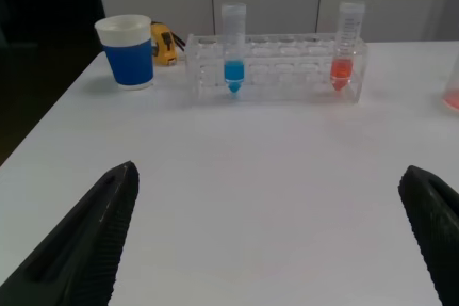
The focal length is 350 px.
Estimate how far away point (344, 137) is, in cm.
41.3
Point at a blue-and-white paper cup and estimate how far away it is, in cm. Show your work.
Location: (123, 30)
Opposite edges: (106, 53), (151, 51)
Size in the image = sqrt((151 - 106)**2 + (53 - 51)**2) = 45 px
Actual size ~ 6.4 cm
Distance = focal length * actual size / size in the image = 350 * 6.4 / 45 = 49.8 cm
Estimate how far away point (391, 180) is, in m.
0.35
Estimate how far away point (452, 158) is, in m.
0.38
